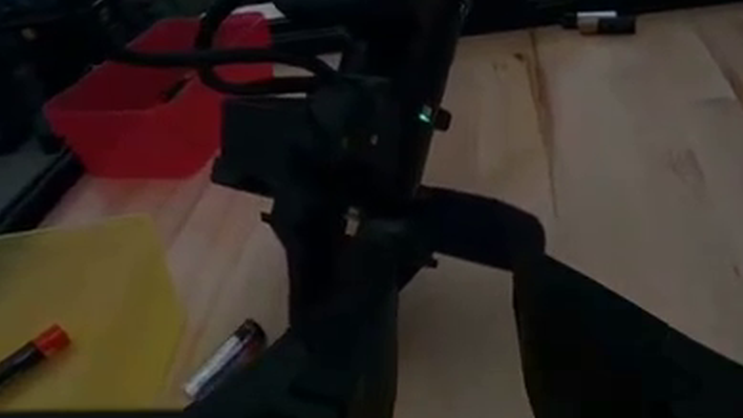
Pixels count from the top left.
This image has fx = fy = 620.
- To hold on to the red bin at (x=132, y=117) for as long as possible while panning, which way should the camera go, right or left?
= left
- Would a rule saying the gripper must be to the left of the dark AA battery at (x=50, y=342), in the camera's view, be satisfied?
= no
